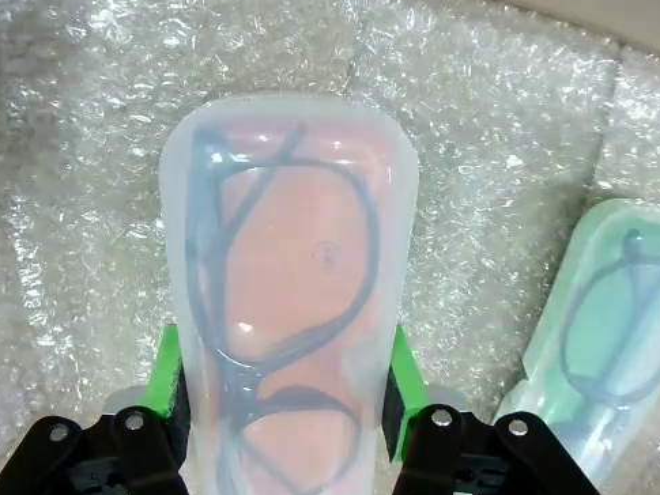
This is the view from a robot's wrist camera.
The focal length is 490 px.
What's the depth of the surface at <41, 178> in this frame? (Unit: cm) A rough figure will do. 15 cm
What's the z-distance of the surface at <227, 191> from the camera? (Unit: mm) 109 mm
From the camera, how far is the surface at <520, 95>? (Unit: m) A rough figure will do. 0.14 m
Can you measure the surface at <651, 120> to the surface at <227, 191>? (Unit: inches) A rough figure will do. 6 in
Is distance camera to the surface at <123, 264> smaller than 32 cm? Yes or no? yes
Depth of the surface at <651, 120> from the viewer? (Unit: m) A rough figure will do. 0.14 m
